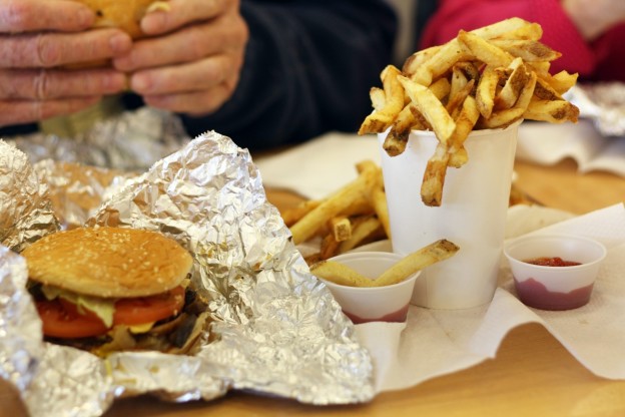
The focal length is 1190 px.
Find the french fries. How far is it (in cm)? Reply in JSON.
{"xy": [463, 77], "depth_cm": 75.1}
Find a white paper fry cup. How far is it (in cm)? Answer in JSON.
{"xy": [455, 215], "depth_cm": 76.2}
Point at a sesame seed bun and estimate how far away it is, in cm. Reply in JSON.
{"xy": [109, 263], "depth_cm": 70.0}
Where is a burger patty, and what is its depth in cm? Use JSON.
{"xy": [153, 338], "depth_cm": 69.9}
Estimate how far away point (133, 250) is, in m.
0.721
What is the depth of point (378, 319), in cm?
75.0
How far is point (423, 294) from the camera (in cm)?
79.3
